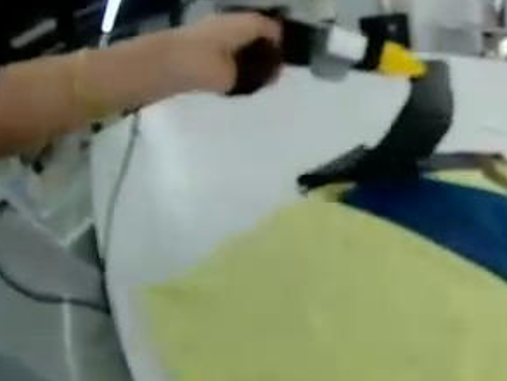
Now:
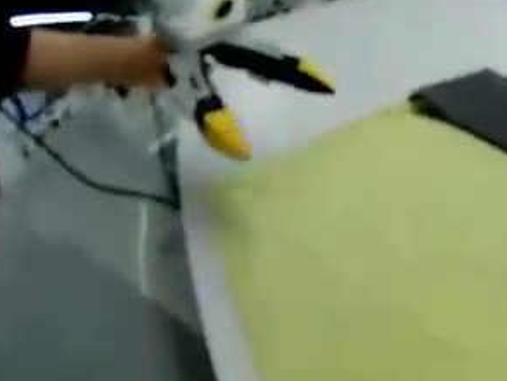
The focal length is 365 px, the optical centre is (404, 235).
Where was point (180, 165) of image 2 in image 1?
[104, 264]
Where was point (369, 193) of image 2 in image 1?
[294, 293]
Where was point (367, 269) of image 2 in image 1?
[306, 373]
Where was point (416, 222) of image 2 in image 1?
[344, 320]
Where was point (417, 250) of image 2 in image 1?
[350, 349]
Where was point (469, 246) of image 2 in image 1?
[399, 339]
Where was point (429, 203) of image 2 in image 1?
[354, 299]
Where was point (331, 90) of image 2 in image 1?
moved
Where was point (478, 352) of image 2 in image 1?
out of view
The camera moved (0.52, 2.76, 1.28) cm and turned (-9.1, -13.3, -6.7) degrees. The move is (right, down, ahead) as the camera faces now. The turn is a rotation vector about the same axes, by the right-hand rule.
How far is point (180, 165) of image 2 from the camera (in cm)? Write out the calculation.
In image 1: (104, 264)
Lens distortion: too large to triangulate
Estimated depth ≈ 39.6 cm
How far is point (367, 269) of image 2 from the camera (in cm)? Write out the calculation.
In image 1: (306, 373)
Lens distortion: too large to triangulate
Estimated depth ≈ 23.3 cm
